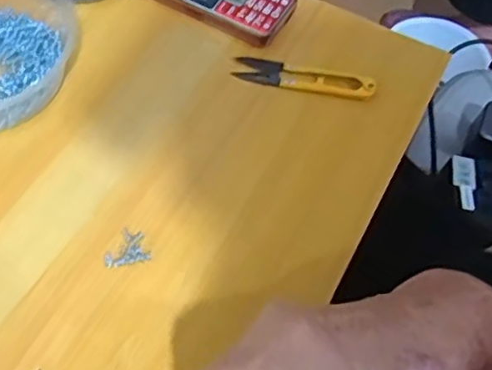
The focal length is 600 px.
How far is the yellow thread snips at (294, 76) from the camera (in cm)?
46.3
